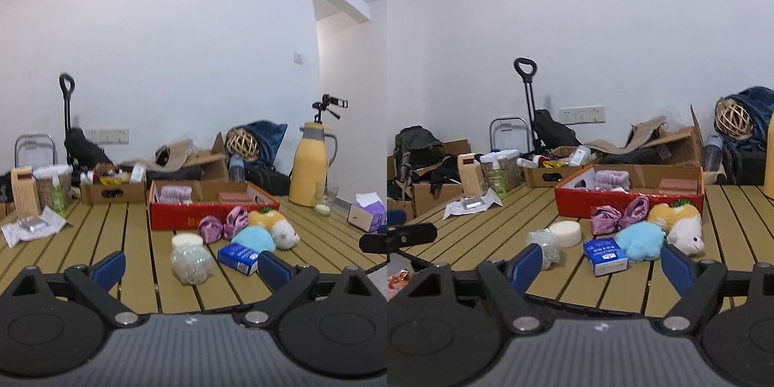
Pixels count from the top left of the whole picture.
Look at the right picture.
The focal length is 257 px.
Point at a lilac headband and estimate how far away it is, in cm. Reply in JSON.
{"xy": [613, 179], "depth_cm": 69.0}
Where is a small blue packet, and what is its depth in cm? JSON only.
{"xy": [606, 256], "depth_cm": 37.0}
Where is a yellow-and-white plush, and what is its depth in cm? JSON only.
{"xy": [681, 226], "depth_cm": 40.7}
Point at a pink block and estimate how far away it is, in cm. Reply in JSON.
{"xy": [678, 186], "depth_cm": 62.6}
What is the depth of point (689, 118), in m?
1.19
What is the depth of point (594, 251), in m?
0.39
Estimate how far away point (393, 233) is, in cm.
22.1
